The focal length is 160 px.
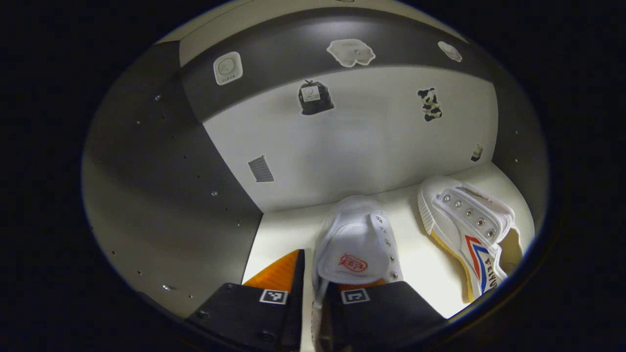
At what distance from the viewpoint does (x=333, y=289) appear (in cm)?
7.5

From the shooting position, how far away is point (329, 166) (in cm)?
19.1

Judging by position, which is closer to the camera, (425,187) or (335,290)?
(335,290)

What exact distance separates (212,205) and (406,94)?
10.44 inches

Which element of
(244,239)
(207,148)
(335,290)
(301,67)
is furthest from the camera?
(244,239)

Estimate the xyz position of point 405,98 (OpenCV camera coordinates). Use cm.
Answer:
(10.1, -9.7, 12.5)

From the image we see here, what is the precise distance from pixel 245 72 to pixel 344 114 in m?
0.117

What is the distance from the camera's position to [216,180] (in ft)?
0.574

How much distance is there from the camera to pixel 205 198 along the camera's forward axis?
5.94 inches

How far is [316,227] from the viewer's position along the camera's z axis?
0.705 feet

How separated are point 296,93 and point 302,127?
43 mm

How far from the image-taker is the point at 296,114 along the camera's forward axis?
14.9cm

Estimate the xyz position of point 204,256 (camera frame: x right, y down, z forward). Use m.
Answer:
(-0.117, 0.097, 0.118)

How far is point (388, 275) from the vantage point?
79mm

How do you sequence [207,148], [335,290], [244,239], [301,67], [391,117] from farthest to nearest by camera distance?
[244,239] > [207,148] > [391,117] > [301,67] > [335,290]

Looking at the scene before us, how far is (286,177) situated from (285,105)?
0.104 metres

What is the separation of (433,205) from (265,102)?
22.4 centimetres

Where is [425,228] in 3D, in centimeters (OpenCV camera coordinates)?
(13.9, 7.0, 14.5)

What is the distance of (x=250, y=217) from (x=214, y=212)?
0.074 meters

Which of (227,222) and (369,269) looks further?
(227,222)

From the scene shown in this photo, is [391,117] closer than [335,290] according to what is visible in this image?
No

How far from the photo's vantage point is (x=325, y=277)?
0.088 metres

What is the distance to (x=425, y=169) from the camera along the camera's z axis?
0.184 m
